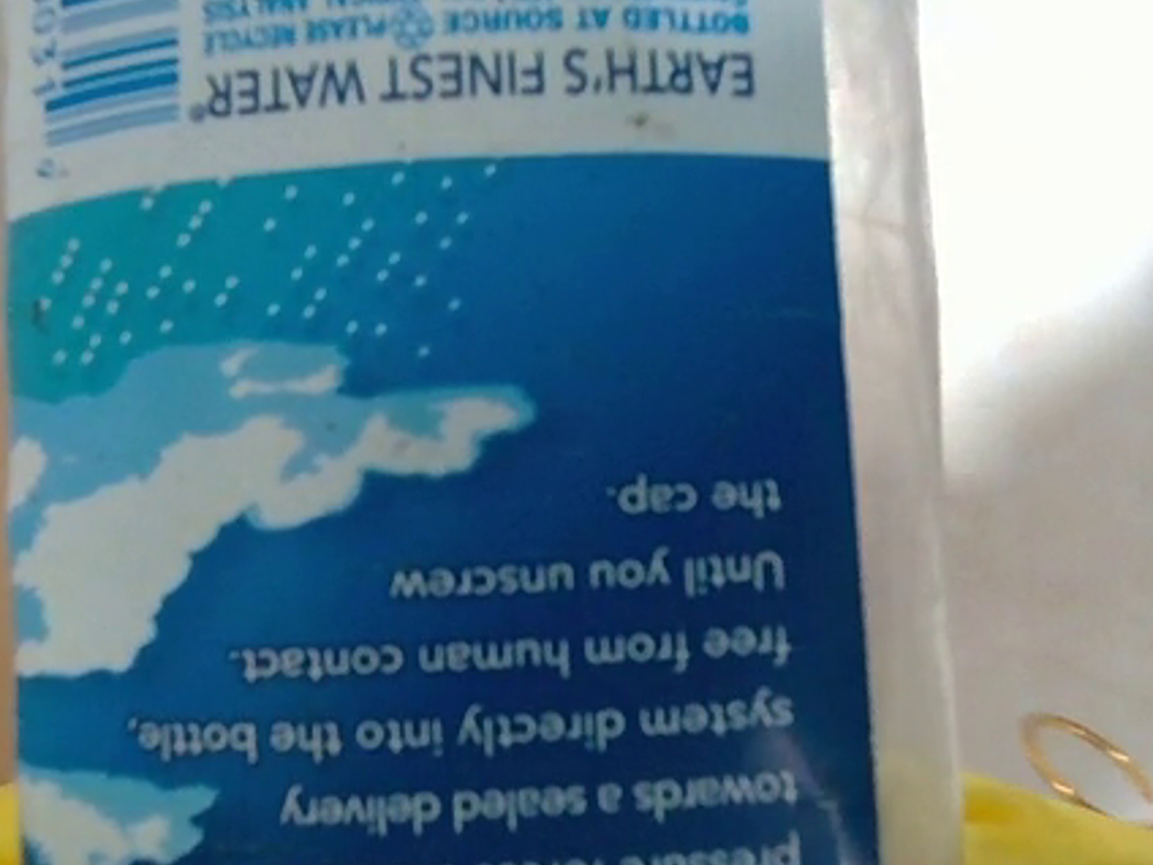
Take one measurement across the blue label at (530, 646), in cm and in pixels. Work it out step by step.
True size ≈ 4.5 cm
Edge pixels: (19, 665), (859, 634)
Apparent size = sqrt((859 - 19)^2 + (665 - 634)^2) = 841 px
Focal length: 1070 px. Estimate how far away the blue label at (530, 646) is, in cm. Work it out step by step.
Distance from the camera = focal length * true size / apparent size = 1070 * 4.5 / 841 = 5.7 cm
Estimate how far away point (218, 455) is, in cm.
5.6
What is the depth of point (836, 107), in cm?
6.0
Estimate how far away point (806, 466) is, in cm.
5.7
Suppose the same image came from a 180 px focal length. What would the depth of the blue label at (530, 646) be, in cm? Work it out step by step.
Distance from the camera = focal length * true size / apparent size = 180 * 4.5 / 841 = 1.0 cm
